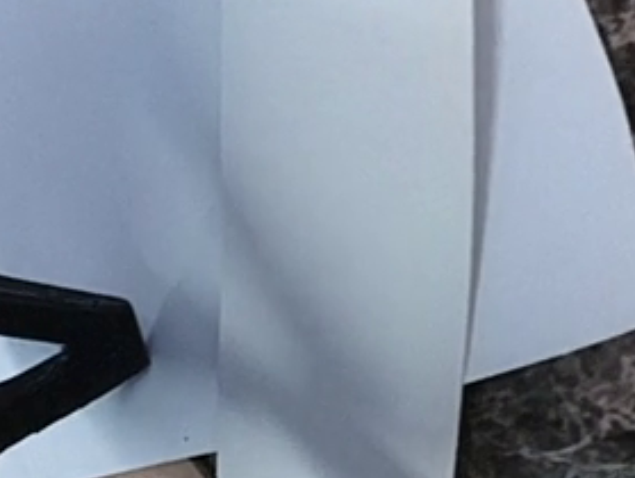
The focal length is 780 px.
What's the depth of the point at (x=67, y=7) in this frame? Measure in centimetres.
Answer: 17.4
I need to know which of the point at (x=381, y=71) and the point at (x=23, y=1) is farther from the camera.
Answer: point at (x=23, y=1)
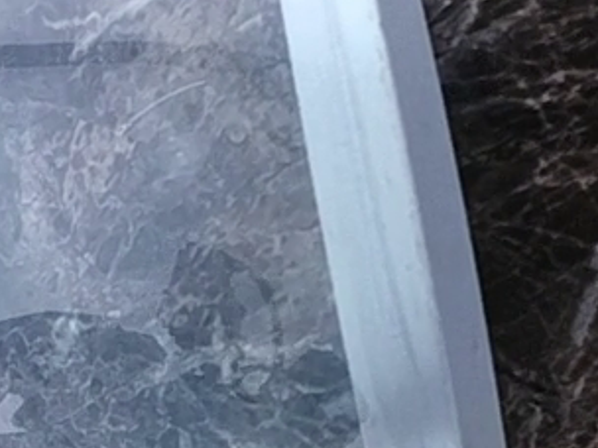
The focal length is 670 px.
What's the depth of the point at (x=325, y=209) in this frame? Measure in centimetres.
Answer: 10.7
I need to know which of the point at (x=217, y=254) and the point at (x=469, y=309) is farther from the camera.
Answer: point at (x=217, y=254)
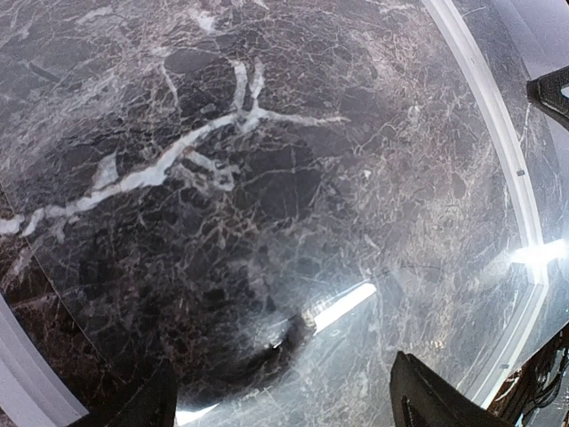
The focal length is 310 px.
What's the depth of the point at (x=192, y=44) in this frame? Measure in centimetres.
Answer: 10.6
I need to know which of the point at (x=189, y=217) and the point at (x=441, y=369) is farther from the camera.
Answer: point at (x=441, y=369)
